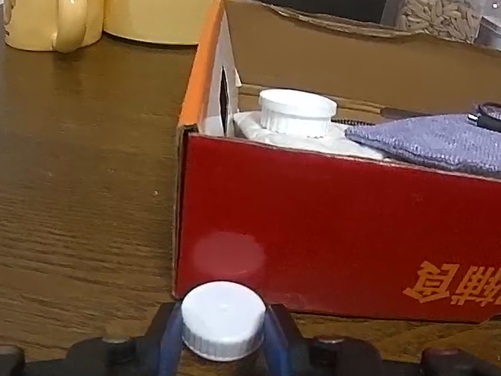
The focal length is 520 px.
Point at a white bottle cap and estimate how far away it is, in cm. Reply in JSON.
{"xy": [288, 112], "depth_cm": 26.1}
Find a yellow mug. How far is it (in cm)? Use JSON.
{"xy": [53, 3], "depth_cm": 39.9}
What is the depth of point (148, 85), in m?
0.383
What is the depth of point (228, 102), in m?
0.292
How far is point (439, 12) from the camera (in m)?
0.539
